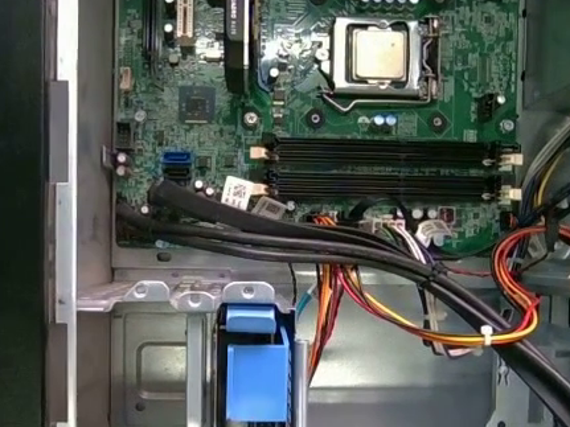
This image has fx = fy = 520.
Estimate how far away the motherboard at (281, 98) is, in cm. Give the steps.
True size: about 24.5 cm
Opposite edges: (115, 98), (516, 98)
Size in the image = 516 - 115 = 401 px
Distance from the camera = focal length * true size / size in the image = 520 * 24.5 / 401 = 31.8 cm
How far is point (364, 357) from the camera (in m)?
0.338
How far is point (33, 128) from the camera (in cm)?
15.7
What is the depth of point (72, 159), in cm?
16.5
